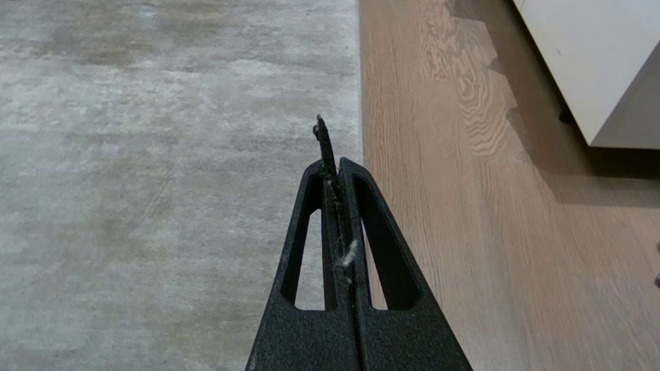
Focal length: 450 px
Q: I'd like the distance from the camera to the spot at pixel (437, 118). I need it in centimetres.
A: 120
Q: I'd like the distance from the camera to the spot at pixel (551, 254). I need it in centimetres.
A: 93
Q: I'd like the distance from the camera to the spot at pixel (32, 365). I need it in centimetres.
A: 72
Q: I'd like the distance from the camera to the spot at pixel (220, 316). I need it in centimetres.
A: 79
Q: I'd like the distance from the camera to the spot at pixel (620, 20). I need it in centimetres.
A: 90
